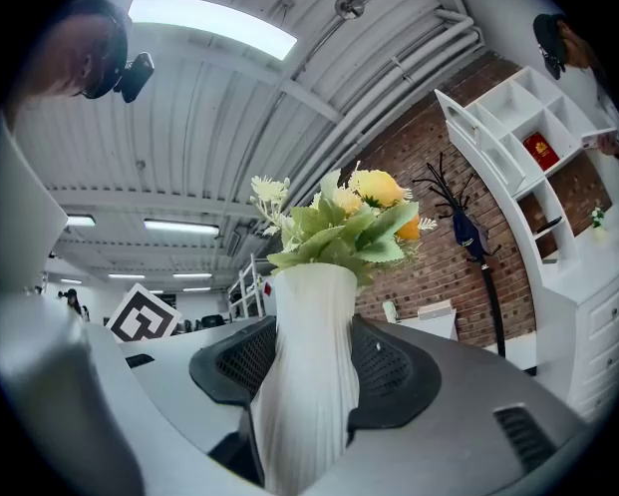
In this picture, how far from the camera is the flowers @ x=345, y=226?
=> 0.3 ft
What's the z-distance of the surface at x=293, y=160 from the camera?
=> 6.1 ft
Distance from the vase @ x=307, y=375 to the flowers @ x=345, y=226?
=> 0.3 ft
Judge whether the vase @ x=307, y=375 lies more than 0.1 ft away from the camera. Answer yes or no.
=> yes
